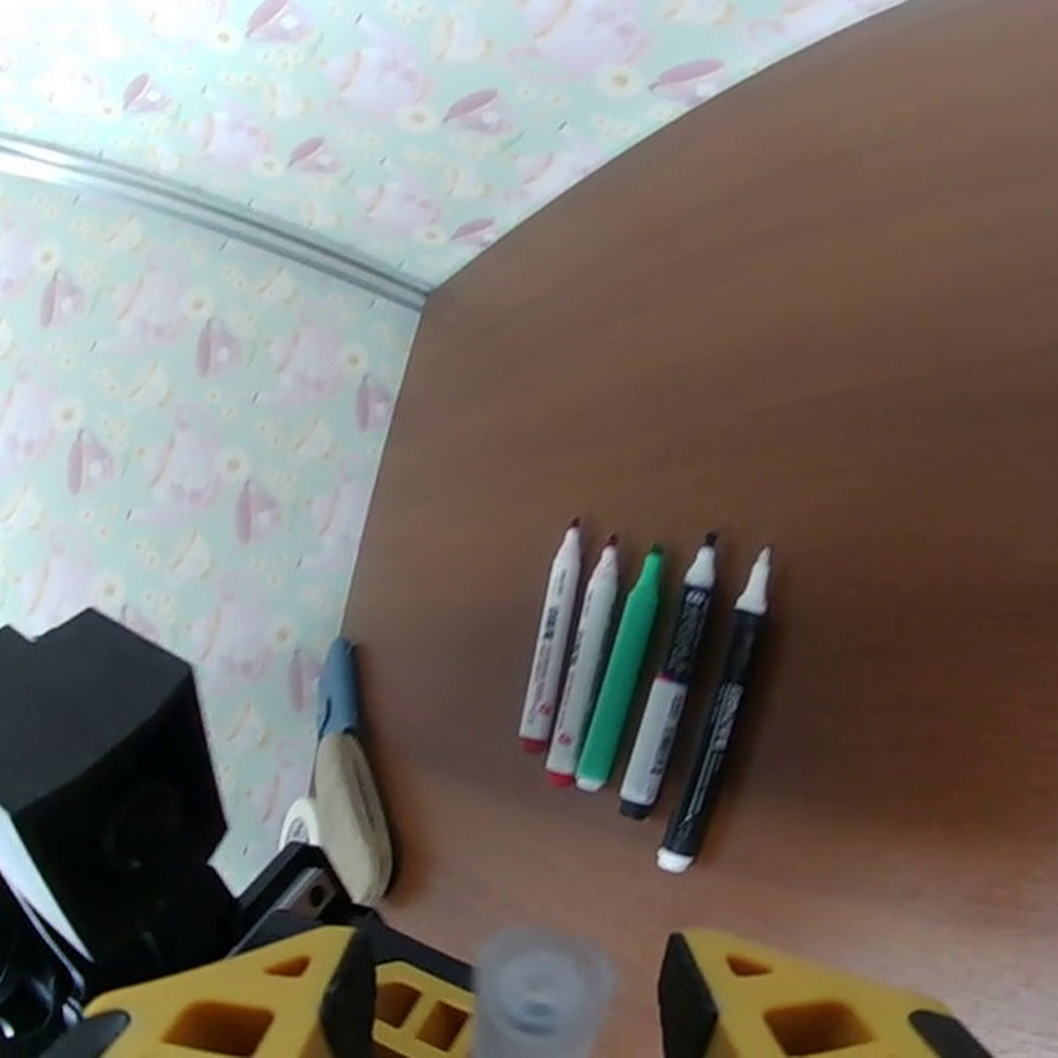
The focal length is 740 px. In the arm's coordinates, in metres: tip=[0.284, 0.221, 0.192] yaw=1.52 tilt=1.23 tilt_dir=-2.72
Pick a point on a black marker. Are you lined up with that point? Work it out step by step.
Black marker: pixel (686, 829)
Spot straight below the gripper: (984, 896)
Error right in the image: about -0.121 m
Error up in the image: about 0.051 m
Image right, in the arm's axes = (cos(yaw), sin(yaw)) = (cos(1.52), sin(1.52)) = (0.051, 0.999)
Image up, in the arm's axes = (-sin(yaw), cos(yaw)) = (-0.999, 0.051)
Move = error right * image right + error up * image up = -0.121 * (0.051, 0.999) + 0.051 * (-0.999, 0.051) = (-0.057, -0.118) m
Goal = tip + move = (0.284, 0.221) + (-0.057, -0.118) = (0.227, 0.103) m
Length of the move = sqrt((-0.057)^2 + (-0.118)^2) = 0.131 m
Lined up (within 0.02 m)? 0.131 >= 0.02, so no
